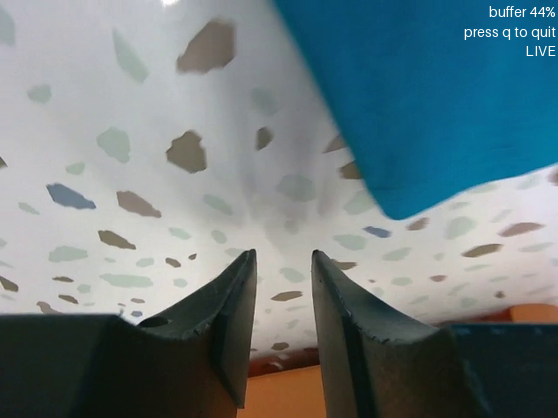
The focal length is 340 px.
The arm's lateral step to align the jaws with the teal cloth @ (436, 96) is 5.2cm right.
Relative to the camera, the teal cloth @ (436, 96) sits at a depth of 11.4cm.
